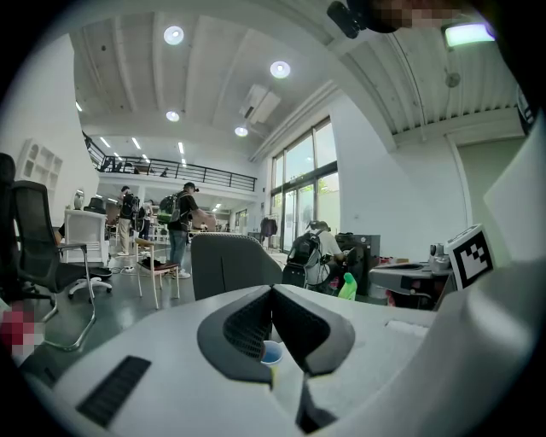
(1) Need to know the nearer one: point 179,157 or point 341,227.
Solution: Point 341,227
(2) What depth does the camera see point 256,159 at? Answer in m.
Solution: Approximately 6.40 m
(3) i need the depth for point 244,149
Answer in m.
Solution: Approximately 6.23 m
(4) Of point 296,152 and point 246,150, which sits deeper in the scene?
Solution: Point 246,150
